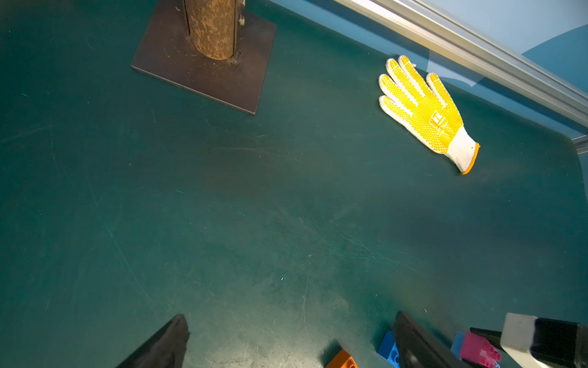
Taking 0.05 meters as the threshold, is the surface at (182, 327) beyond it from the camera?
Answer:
Yes.
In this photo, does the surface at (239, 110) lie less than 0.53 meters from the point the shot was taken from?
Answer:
Yes.
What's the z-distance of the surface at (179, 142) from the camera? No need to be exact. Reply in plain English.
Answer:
The camera is separated from the surface at (179, 142) by 0.24 meters.
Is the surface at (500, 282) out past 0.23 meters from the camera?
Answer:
Yes.
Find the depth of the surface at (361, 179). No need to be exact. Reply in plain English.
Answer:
Seen from the camera, the surface at (361, 179) lies at a depth of 0.30 meters.
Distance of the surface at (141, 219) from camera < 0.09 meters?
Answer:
No.
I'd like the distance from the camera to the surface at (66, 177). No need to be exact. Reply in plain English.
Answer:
Along the camera's viewing axis, the surface at (66, 177) is 0.20 meters out.
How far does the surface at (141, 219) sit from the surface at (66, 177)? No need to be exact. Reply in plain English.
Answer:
The actual distance between the surface at (66, 177) and the surface at (141, 219) is close to 0.08 meters.
